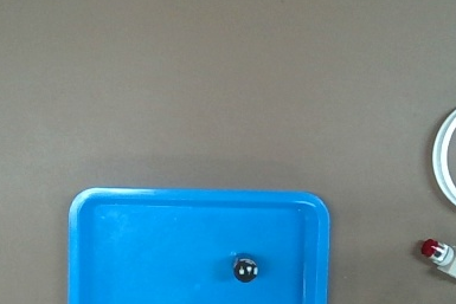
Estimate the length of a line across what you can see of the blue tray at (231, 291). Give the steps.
Actual size ≈ 33.2 cm
Opposite edges: (69, 288), (326, 293)
Size in pixels = sqrt((326 - 69)^2 + (293 - 288)^2) = 257 px
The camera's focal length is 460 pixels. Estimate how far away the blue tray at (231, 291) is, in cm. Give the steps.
Depth = focal length * actual size / size in pixels = 460 * 33.2 / 257 = 59.4 cm
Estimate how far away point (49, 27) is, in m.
0.606
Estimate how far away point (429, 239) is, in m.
0.605
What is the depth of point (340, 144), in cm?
61.0
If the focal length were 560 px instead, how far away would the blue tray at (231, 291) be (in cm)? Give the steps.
Depth = focal length * actual size / size in pixels = 560 * 33.2 / 257 = 72.3 cm
